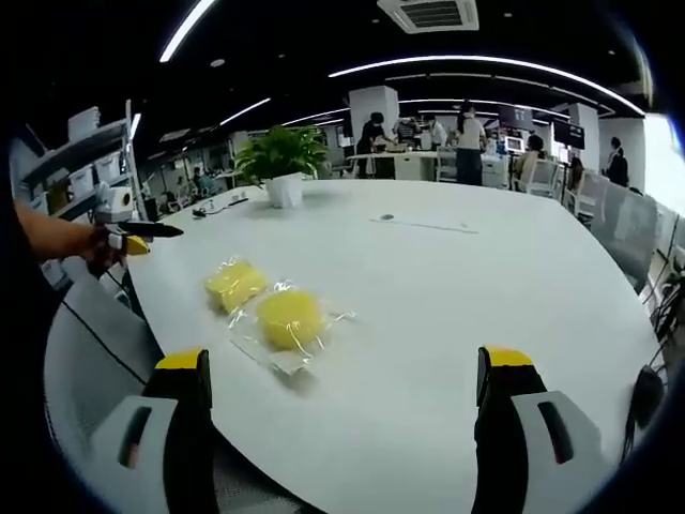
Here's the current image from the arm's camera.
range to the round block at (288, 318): 24 centimetres
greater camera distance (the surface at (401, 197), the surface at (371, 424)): The surface at (401, 197)
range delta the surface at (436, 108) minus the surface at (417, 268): 446 centimetres
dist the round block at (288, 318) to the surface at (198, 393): 18 centimetres
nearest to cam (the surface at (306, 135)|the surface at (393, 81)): The surface at (306, 135)
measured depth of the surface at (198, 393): 6 centimetres
